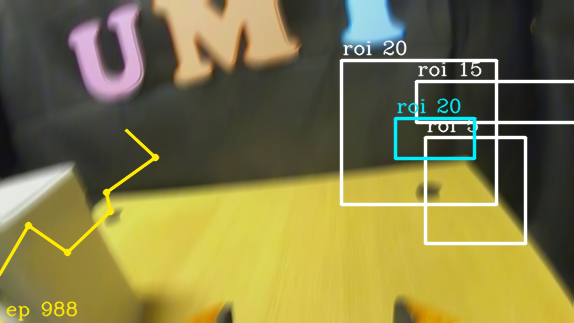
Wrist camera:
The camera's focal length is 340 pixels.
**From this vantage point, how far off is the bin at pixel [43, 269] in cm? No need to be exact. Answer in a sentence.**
The photo places the bin at pixel [43, 269] at a depth of 27 cm.

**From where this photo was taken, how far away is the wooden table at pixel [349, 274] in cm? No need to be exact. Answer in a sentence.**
The distance between the lens and the wooden table at pixel [349, 274] is 46 cm.

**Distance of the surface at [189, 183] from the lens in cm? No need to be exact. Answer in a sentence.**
The camera is separated from the surface at [189, 183] by 101 cm.

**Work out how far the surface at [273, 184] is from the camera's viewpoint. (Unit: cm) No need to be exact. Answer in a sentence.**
The surface at [273, 184] is at a depth of 85 cm.

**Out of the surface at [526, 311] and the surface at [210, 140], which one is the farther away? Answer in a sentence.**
Of the two, the surface at [526, 311] and the surface at [210, 140], the farther is the surface at [210, 140].

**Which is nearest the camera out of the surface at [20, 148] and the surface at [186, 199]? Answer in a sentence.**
Of the surface at [20, 148] and the surface at [186, 199], the one in front from the camera's view is the surface at [186, 199].

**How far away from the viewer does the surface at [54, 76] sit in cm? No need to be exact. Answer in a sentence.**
The distance between the lens and the surface at [54, 76] is 94 cm.

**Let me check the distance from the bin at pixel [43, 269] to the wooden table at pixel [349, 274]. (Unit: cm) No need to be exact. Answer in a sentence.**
Measured point to point, the bin at pixel [43, 269] and the wooden table at pixel [349, 274] are 40 cm apart.

